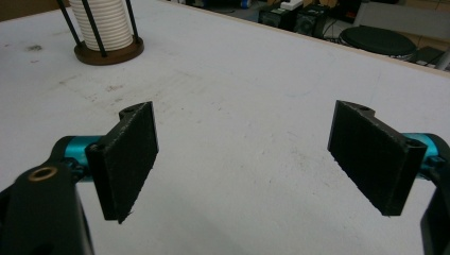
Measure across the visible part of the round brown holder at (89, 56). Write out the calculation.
True size: about 9.9 cm
Opposite edges: (77, 55), (143, 48)
Size in the image = sqrt((143 - 77)^2 + (55 - 48)^2) = 66 px
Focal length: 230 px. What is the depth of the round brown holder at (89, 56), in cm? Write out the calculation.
Depth = focal length * true size / size in the image = 230 * 9.9 / 66 = 34.5 cm
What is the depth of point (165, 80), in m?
0.323
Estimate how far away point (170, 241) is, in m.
0.164
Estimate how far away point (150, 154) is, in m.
0.101
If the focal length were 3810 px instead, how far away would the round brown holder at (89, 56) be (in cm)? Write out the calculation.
Depth = focal length * true size / size in the image = 3810 * 9.9 / 66 = 571.5 cm
